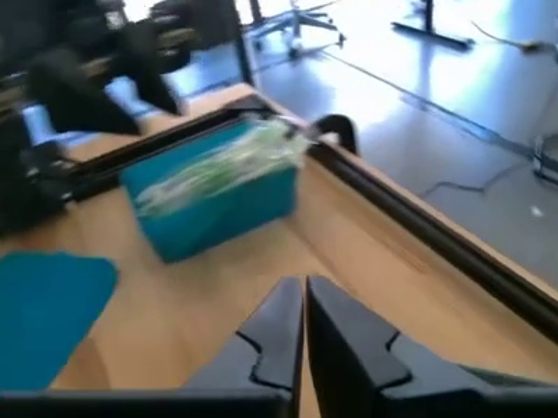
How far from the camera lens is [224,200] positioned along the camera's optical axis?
47.4cm

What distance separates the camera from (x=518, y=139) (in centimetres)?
207.8

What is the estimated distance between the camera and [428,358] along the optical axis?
6.6 centimetres

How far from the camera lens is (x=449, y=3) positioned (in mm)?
3577

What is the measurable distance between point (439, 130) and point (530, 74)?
766 millimetres

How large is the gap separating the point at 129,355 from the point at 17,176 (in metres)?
0.317

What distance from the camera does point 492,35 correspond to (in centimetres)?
300.2

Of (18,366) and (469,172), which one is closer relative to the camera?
(18,366)

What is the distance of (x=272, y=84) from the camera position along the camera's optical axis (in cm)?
301.1

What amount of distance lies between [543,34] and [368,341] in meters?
3.420

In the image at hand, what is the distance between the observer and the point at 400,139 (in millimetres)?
2251

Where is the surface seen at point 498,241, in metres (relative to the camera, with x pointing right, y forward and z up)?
(0.777, 1.623, -0.115)

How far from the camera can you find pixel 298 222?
1.675ft

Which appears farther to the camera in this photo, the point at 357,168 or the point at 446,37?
the point at 446,37

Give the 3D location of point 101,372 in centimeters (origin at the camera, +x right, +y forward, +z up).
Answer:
(-15.7, 39.2, -14.4)

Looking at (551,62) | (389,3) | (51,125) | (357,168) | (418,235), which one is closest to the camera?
(51,125)

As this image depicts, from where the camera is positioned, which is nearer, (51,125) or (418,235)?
(51,125)

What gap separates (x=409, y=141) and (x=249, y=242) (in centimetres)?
187.5

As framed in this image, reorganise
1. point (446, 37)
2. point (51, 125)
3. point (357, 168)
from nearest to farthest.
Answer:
point (51, 125), point (357, 168), point (446, 37)

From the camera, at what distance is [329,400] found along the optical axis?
0.083 meters

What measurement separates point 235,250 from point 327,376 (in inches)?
16.21

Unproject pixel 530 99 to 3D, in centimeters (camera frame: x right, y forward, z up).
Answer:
(127.9, 233.6, 55.4)

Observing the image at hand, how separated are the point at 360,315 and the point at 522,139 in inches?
90.22
